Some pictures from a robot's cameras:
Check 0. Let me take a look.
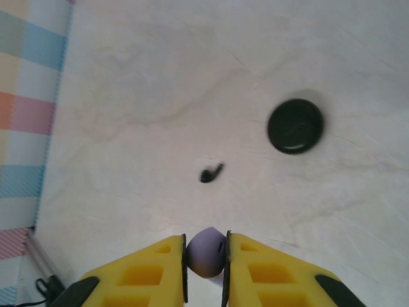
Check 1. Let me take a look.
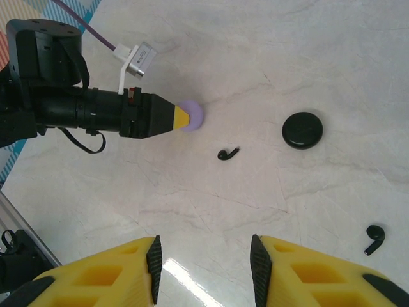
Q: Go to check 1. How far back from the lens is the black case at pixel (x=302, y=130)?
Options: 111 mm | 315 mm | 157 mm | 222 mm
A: 315 mm
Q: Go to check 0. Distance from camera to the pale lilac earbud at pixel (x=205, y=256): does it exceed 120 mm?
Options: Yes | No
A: No
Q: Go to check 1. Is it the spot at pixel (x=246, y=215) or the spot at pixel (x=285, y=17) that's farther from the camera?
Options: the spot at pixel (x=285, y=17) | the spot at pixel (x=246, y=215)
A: the spot at pixel (x=285, y=17)
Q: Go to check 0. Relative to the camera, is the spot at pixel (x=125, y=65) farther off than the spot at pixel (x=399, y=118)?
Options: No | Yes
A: Yes
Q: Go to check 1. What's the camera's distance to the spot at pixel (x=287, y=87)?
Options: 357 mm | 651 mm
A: 357 mm
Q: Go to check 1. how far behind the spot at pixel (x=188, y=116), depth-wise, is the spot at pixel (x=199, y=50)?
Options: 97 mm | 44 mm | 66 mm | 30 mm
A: 66 mm
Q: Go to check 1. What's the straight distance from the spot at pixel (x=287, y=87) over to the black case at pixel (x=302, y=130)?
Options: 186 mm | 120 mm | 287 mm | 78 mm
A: 78 mm
